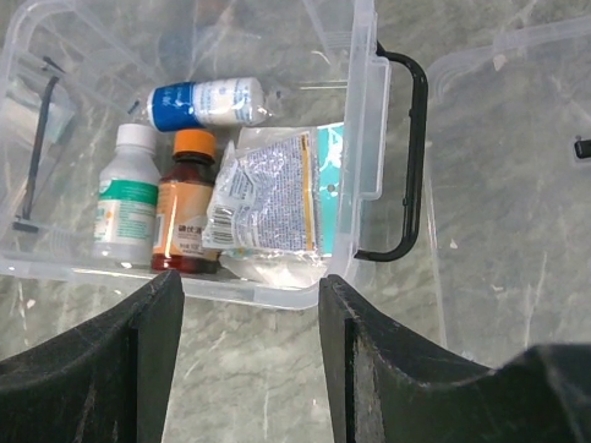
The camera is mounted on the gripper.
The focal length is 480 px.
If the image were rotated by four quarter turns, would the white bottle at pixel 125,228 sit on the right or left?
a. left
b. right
a. left
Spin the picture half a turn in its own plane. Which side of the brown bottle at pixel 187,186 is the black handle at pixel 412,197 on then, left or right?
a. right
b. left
b. left
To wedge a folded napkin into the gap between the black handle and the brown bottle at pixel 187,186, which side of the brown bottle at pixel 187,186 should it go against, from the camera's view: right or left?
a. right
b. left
a. right
